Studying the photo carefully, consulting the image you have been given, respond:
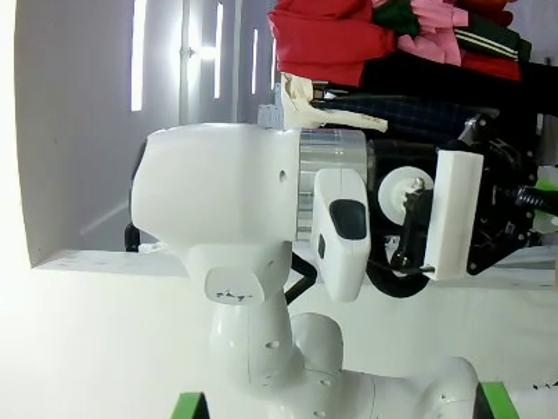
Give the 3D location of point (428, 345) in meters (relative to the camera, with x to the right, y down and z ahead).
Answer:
(0.595, 0.541, 1.898)

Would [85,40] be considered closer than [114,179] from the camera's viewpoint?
Yes

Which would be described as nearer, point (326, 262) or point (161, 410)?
point (326, 262)

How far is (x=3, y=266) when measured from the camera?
6.457 feet

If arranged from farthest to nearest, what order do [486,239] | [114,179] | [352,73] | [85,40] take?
[114,179], [85,40], [352,73], [486,239]

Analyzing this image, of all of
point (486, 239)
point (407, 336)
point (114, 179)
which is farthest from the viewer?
point (114, 179)

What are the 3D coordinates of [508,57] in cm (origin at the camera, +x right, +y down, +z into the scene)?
(84.0, -58.9, 168.8)

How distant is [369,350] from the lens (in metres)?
1.918

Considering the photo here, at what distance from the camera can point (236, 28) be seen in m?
5.568

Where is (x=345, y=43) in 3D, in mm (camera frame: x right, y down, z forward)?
(223, -590, 1704)

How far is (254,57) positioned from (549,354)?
215.63 inches

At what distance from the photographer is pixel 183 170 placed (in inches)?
13.95

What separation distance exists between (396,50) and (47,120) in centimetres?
151.6

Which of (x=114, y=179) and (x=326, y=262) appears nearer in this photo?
(x=326, y=262)

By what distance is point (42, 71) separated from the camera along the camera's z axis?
1992mm

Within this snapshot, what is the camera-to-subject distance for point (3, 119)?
1.815 meters

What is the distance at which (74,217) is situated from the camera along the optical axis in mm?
2397

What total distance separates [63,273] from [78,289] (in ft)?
0.309

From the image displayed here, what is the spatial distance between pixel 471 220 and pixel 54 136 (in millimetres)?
2233

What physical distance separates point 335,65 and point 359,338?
41.17 inches

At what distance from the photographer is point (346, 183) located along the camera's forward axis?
0.333 meters

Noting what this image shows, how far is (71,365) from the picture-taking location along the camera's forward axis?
2039 millimetres

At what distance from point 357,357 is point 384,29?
49.40 inches
